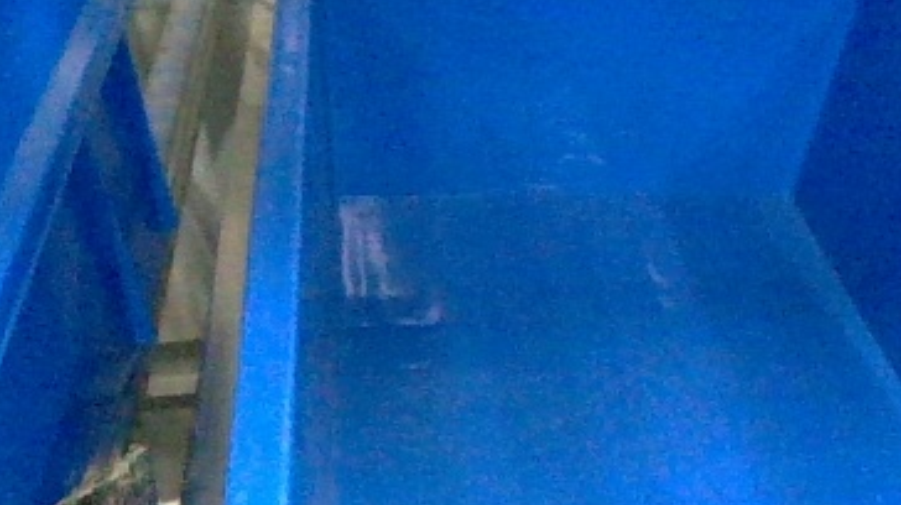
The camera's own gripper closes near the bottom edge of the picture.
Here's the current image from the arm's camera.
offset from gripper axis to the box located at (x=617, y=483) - right 6 centimetres, down 27 centimetres
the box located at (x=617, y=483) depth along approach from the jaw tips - 29 centimetres
